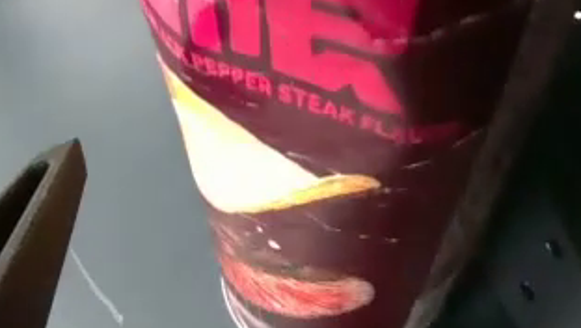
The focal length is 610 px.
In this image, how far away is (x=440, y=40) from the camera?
0.228ft

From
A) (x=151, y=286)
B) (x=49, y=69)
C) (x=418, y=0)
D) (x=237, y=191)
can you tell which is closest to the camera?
(x=418, y=0)

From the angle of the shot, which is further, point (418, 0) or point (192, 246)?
point (192, 246)

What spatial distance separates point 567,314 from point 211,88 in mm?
106

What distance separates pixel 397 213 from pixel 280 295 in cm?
3.9

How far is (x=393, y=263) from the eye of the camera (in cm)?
11.0

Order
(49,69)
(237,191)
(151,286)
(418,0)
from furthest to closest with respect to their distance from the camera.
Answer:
(49,69) → (151,286) → (237,191) → (418,0)

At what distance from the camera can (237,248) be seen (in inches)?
4.70

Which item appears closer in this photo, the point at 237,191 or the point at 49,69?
the point at 237,191

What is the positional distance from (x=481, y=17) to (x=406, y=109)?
0.049 feet

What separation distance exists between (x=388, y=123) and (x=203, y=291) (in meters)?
0.12

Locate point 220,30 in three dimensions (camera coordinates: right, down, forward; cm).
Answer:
(-0.9, -1.7, 7.7)

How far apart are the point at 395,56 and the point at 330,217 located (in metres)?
0.03

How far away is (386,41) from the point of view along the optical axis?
70 millimetres

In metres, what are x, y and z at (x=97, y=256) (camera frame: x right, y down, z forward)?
(-0.064, 0.031, 0.200)

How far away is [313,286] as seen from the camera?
0.12 meters

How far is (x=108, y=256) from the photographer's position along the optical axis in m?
0.20

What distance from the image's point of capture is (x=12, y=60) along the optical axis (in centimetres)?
25.5

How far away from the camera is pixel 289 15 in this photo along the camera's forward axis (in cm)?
7.1

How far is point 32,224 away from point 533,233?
0.11 metres

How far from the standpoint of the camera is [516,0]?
6.8 centimetres

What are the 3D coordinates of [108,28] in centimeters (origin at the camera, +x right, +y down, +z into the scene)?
(-7.9, -5.9, 26.3)
